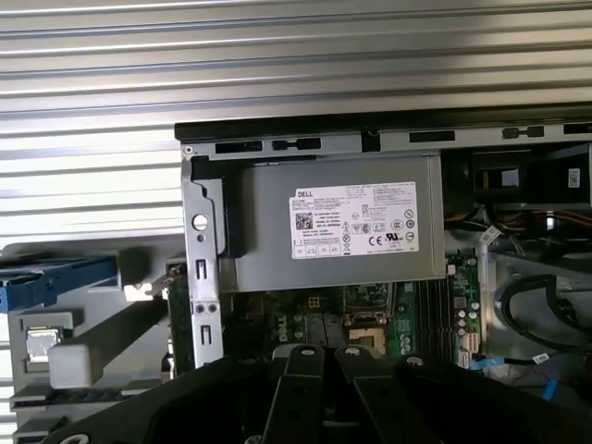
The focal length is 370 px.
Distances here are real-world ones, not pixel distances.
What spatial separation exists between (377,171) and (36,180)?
1.154 feet

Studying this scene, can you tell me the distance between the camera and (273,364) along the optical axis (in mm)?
116

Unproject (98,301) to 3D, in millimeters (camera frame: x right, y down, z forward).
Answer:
(-203, 76, 371)

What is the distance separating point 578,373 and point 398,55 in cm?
37.3

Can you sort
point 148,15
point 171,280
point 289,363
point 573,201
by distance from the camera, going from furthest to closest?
point 148,15, point 171,280, point 573,201, point 289,363

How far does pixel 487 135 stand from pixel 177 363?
286 mm

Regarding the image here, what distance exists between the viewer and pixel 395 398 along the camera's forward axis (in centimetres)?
8.9

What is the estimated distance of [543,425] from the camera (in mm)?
79

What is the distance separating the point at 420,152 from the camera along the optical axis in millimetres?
217

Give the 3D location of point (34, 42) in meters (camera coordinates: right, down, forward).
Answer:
(-0.266, -0.187, 0.367)

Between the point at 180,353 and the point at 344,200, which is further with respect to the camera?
the point at 180,353

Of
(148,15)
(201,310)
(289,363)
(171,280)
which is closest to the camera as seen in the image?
(289,363)

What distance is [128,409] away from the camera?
0.09 meters

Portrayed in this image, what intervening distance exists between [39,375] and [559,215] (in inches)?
21.55

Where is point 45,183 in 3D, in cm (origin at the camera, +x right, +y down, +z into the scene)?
(-25.9, -4.4, 37.3)

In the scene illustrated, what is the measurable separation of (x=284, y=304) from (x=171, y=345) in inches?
4.44

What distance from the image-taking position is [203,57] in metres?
0.37

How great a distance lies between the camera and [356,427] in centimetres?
8.9

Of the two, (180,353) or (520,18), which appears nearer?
(180,353)

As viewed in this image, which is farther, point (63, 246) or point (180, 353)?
point (63, 246)

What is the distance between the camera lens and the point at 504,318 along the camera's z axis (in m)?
0.38

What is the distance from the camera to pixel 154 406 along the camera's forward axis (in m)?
0.09

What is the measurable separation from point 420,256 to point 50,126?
37.9cm
